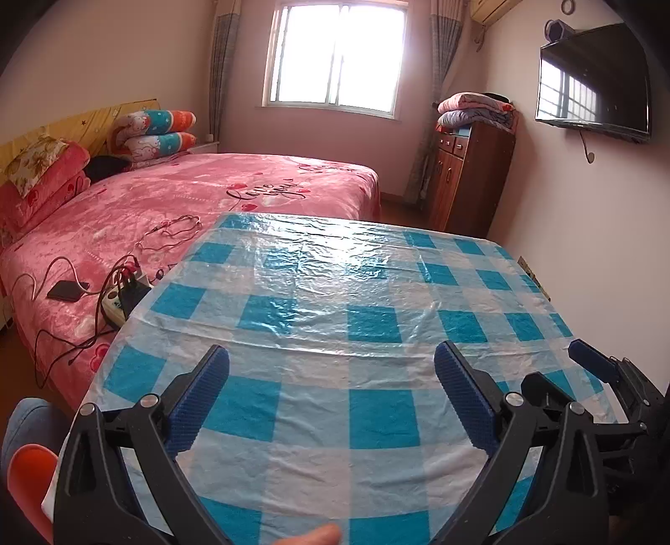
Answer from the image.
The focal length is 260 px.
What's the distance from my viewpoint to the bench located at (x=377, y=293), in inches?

Along the camera's viewing axis, the bench located at (x=377, y=293) is 12.5in out.

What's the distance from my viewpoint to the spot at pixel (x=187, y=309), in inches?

Along the camera's viewing axis, the spot at pixel (x=187, y=309) is 10.1in out.

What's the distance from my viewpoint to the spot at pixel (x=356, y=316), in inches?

Along the camera's viewing axis, the spot at pixel (x=356, y=316) is 11.0in out.

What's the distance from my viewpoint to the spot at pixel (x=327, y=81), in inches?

Along the camera's viewing axis, the spot at pixel (x=327, y=81) is 83.2in out.

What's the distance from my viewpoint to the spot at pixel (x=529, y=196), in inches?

Along the camera's viewing axis, the spot at pixel (x=529, y=196) is 38.3in out.

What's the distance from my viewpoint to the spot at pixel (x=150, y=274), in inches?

Along the camera's viewing axis, the spot at pixel (x=150, y=274) is 17.8in out.

